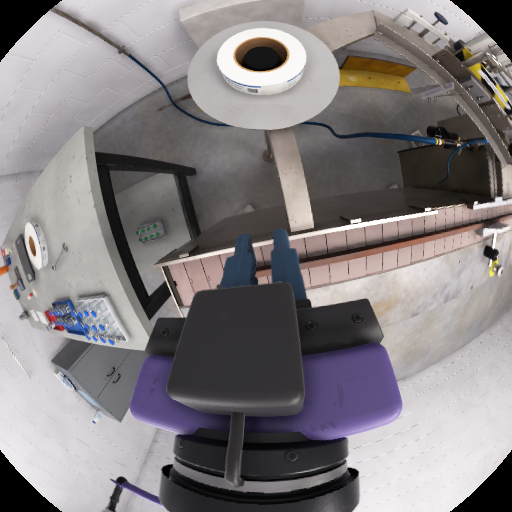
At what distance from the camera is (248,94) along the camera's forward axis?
221 mm

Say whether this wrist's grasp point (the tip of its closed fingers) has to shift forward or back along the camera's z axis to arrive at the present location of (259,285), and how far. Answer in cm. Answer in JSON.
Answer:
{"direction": "back", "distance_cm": 10.1}

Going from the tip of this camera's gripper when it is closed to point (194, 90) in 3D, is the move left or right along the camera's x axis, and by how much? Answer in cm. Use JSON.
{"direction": "left", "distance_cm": 10.6}

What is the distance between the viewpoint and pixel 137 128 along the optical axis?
1.033m

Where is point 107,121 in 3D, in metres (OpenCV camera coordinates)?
(-1.249, -1.131, 1.001)

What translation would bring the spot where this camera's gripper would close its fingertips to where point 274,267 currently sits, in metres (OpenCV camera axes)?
(0.004, 0.015, -0.046)

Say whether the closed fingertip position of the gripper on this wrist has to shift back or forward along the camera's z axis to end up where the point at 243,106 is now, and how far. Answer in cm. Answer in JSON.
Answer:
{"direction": "forward", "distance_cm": 7.1}

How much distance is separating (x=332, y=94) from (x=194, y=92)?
0.713ft

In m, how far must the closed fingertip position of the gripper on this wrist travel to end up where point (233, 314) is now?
0.112

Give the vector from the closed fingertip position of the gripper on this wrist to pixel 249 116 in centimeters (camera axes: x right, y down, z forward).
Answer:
(-1.6, -19.7, 7.6)

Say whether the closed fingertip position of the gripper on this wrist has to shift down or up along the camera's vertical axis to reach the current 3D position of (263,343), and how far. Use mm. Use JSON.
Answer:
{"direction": "down", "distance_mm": 28}

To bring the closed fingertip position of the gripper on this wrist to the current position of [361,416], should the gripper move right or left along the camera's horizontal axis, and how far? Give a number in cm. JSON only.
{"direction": "right", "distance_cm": 2.2}

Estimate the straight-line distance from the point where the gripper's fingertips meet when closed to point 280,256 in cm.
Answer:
4.2

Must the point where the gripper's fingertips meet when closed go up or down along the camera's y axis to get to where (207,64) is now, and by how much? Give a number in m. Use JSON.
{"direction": "up", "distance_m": 0.309}

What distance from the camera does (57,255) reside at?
392 mm

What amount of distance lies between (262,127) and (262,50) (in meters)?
0.139

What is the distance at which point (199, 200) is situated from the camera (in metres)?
1.198

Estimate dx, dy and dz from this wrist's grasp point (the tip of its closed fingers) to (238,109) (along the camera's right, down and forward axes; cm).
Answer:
(-3.3, -21.1, 7.3)

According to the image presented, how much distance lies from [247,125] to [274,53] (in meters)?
0.134

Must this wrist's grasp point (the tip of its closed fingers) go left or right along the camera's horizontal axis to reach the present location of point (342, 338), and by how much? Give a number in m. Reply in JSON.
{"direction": "right", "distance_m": 0.023}
